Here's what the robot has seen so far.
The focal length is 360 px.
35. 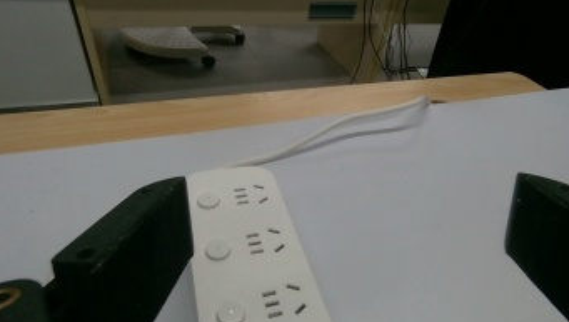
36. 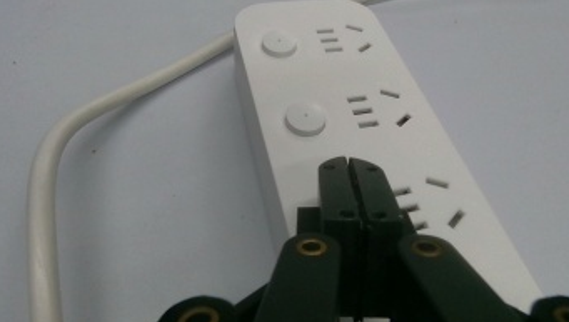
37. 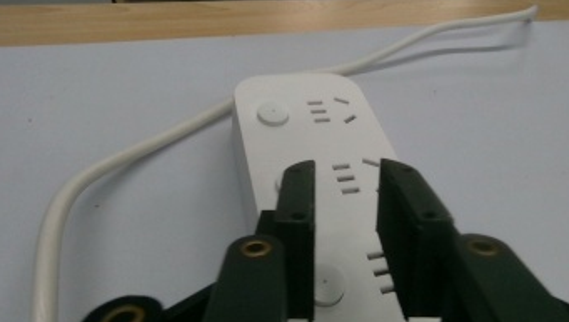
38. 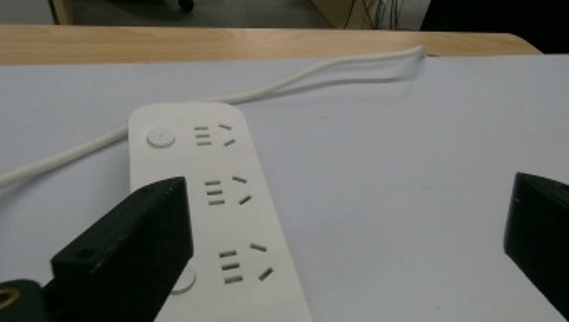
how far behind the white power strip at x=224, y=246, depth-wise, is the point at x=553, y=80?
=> Approx. 0.276 m.
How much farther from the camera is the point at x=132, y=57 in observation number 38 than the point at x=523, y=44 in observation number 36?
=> 0.123 m.
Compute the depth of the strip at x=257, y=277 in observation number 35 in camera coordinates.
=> Approx. 0.209 m.
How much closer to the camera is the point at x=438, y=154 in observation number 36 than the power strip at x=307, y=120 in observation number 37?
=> 0.047 m.
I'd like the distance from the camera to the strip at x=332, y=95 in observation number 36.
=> Approx. 0.139 m.
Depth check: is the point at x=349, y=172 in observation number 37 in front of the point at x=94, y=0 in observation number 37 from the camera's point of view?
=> Yes.
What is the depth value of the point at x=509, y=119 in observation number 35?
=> Approx. 0.450 m.
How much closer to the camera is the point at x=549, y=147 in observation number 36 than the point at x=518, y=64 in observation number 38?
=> 0.286 m.
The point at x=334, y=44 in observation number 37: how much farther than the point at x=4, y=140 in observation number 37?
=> Approx. 0.090 m.
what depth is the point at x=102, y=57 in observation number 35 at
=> Approx. 1.482 m.
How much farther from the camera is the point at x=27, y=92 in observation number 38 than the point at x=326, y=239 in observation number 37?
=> 0.126 m.
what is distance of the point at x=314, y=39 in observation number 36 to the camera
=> Approx. 0.158 m.
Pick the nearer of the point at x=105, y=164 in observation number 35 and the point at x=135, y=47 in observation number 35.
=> The point at x=105, y=164 in observation number 35.
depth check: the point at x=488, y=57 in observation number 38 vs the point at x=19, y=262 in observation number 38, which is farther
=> The point at x=488, y=57 in observation number 38.
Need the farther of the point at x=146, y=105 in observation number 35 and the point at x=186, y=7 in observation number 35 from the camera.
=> The point at x=186, y=7 in observation number 35.
